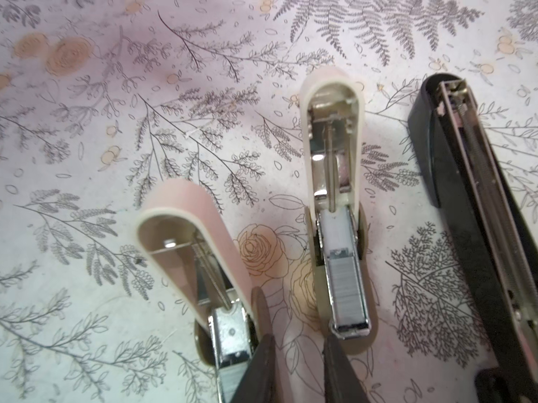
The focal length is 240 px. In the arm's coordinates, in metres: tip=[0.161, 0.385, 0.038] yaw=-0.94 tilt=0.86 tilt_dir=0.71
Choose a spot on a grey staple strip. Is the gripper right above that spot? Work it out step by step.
Grey staple strip: at (349, 296)
Where the gripper would land: (301, 342)
Offset right in the picture ≈ 0.023 m
Offset up in the picture ≈ 0.019 m
Picture right, in the arm's axes = (cos(yaw), sin(yaw)) = (cos(-0.94), sin(-0.94)) = (0.590, -0.808)
Picture up, in the arm's axes = (-sin(yaw), cos(yaw)) = (0.808, 0.590)
Move = offset right · picture right + offset up · picture up = 0.023 · (0.590, -0.808) + 0.019 · (0.808, 0.590) = (0.029, -0.007) m
Target = tip + move = (0.161, 0.385) + (0.029, -0.007) = (0.190, 0.378) m
Length of the move = √(0.029² + (-0.007)²) = 0.030 m
Lined up (within 0.02 m)? 0.030 ≥ 0.02, so no
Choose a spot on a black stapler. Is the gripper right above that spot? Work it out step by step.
Black stapler: at (490, 240)
Where the gripper would land: (301, 342)
Offset right in the picture ≈ 0.083 m
Offset up in the picture ≈ 0.039 m
Picture right, in the arm's axes = (cos(yaw), sin(yaw)) = (cos(-0.94), sin(-0.94)) = (0.590, -0.808)
Picture up, in the arm's axes = (-sin(yaw), cos(yaw)) = (0.808, 0.590)
Move = offset right · picture right + offset up · picture up = 0.083 · (0.590, -0.808) + 0.039 · (0.808, 0.590) = (0.080, -0.044) m
Target = tip + move = (0.161, 0.385) + (0.080, -0.044) = (0.241, 0.341) m
Length of the move = √(0.080² + (-0.044)²) = 0.091 m
Lined up (within 0.02 m)? 0.091 ≥ 0.02, so no
